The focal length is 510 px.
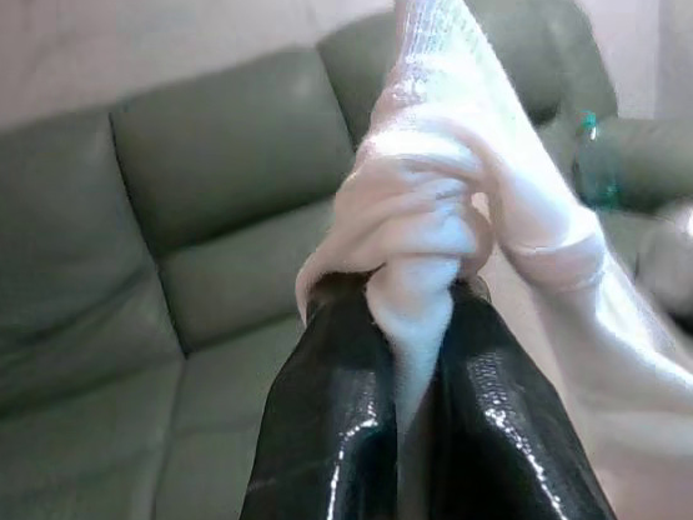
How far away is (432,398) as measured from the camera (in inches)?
2.58

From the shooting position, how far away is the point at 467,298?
0.072 m

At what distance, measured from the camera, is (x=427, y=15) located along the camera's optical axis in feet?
0.282

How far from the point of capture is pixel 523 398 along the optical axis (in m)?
0.058

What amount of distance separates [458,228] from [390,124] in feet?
0.067

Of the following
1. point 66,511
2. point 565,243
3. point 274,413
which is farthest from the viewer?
point 66,511

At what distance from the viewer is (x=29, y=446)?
2.947 ft

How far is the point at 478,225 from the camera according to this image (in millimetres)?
75

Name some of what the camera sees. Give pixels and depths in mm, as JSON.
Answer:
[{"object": "bunched white cloth", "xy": [418, 220], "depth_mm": 70}]

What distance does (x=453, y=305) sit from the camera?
0.071 metres

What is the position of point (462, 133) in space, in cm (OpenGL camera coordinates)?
(1.8, 1.9, -7.6)

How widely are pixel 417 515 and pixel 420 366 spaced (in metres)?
0.021

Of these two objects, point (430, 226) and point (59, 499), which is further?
point (59, 499)

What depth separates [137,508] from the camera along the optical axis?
786 millimetres

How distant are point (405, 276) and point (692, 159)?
1.048 metres

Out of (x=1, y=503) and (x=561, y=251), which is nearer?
(x=561, y=251)

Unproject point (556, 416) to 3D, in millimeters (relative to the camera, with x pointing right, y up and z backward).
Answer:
(25, -18, -58)
